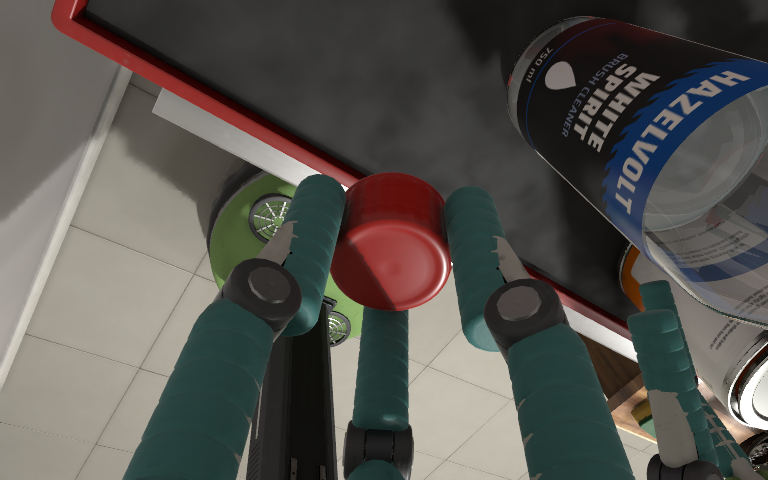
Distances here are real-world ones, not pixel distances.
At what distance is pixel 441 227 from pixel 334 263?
30 millimetres

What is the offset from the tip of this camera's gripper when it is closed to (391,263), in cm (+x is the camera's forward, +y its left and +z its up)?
(-0.4, 0.0, -0.1)

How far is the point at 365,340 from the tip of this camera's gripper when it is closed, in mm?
24

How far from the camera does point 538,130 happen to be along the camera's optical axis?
0.24 meters

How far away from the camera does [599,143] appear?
0.18 metres

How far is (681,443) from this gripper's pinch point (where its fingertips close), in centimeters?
10.1

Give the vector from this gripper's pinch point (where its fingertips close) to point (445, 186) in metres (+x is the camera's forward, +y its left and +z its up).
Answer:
(0.177, -0.038, 0.040)

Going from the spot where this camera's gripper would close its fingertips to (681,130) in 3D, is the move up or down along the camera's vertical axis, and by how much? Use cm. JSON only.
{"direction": "up", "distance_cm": 4.0}

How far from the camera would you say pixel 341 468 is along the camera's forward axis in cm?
209.1

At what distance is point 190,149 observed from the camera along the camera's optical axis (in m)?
1.24

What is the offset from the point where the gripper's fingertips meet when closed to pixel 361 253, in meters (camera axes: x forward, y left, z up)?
(-0.005, 0.008, 0.002)

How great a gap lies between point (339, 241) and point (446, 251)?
1.09 inches

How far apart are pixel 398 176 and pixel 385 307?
1.46 inches

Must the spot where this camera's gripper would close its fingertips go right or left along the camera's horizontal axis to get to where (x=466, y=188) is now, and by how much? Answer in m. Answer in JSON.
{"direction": "right", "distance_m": 0.020}

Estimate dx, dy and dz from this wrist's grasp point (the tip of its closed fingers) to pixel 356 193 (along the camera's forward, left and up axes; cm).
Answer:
(0.2, 1.0, 1.8)

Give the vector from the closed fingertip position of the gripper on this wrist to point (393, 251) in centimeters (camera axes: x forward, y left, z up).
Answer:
(-0.6, 0.0, 0.2)

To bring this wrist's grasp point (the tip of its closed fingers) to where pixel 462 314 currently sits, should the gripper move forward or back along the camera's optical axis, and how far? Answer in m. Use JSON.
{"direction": "back", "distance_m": 0.033}

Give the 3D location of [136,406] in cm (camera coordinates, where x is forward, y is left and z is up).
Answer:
(171.6, 89.0, -59.9)

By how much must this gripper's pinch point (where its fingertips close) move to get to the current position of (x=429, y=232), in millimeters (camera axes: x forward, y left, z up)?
(-10, -9, 7)

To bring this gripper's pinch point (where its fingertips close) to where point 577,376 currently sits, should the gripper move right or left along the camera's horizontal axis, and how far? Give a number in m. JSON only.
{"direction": "right", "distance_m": 0.028}
